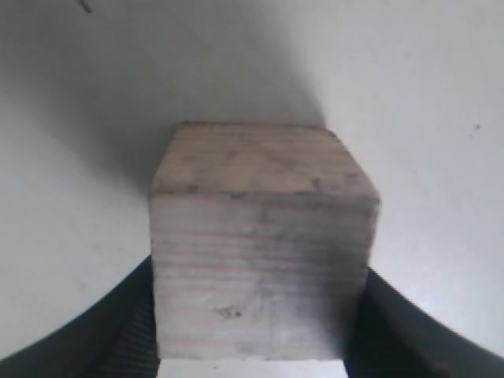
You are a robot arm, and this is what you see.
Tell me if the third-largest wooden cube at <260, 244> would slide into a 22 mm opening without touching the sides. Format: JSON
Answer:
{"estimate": false}
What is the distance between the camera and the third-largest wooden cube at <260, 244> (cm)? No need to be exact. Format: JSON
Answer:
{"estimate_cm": 9}
